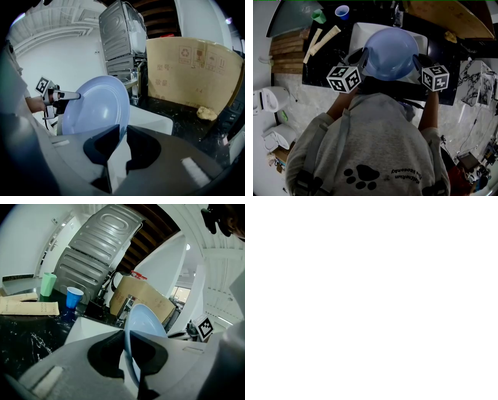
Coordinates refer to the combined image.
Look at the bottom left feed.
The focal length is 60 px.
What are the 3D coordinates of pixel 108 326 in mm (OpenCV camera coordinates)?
(-74, 129, 313)

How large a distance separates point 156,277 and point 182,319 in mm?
1045

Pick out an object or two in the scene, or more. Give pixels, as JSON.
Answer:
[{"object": "pale blue plate", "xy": [146, 320]}]

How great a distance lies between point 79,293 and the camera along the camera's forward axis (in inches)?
9.93

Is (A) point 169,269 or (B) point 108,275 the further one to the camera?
(A) point 169,269

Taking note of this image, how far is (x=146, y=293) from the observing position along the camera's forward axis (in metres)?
0.42

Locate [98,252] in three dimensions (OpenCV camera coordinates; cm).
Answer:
(-21.6, -43.6, 45.6)

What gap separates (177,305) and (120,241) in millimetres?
1401

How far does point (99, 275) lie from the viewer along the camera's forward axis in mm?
532

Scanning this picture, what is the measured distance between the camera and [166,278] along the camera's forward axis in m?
0.86

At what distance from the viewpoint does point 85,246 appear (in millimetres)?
398

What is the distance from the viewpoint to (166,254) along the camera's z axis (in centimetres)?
97.6

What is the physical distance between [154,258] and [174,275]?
35.29 inches

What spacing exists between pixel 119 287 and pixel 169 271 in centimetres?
87.5

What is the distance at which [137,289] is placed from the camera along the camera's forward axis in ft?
1.41

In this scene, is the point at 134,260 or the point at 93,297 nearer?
the point at 93,297

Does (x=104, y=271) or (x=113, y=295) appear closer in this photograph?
(x=104, y=271)

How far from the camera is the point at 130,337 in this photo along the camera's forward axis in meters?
0.10
